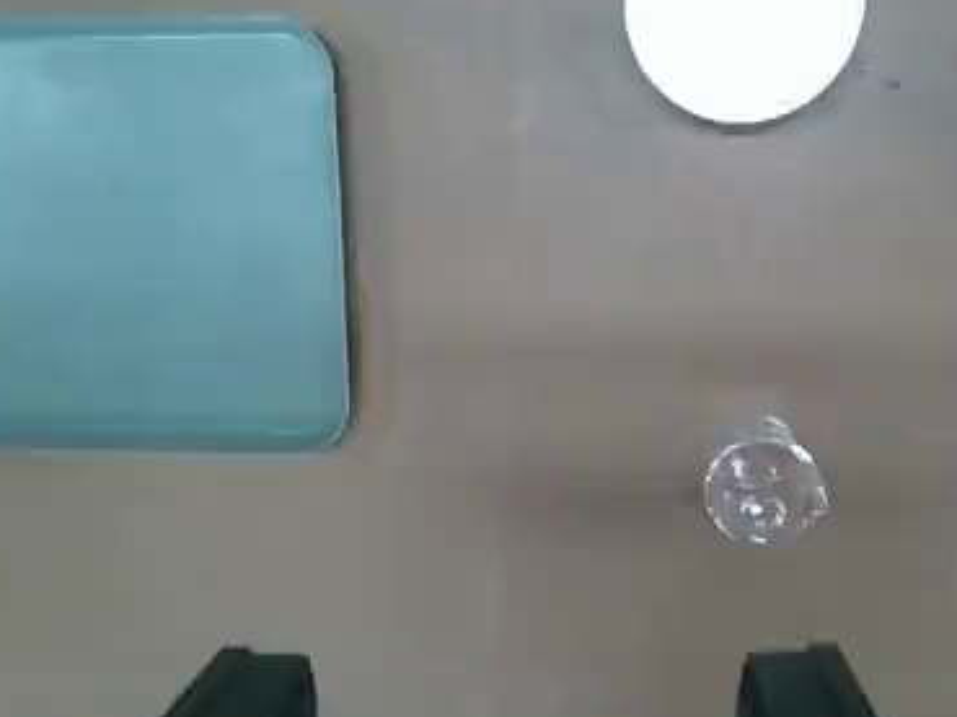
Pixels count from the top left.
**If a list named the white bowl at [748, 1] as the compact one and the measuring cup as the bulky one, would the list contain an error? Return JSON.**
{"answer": "yes"}

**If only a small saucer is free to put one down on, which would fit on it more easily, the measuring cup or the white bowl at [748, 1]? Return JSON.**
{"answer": "the measuring cup"}

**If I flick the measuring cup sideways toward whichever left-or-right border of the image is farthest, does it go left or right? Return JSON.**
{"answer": "left"}

